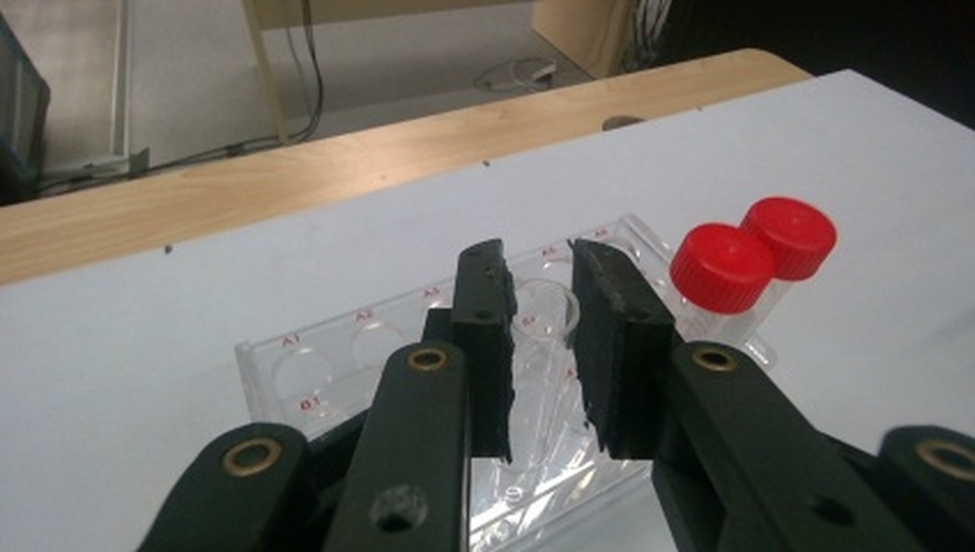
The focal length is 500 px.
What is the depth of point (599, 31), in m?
1.760
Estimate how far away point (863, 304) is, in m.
0.278
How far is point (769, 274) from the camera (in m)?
0.112
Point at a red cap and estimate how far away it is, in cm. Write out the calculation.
Pixel: (723, 265)
Opposite edges: (684, 243), (761, 294)
Size in the image = sqrt((761 - 684)^2 + (294 - 243)^2) = 92 px
Physical size ≈ 2.0 cm
Depth = focal length * physical size / size in the image = 500 * 2.0 / 92 = 10.9 cm
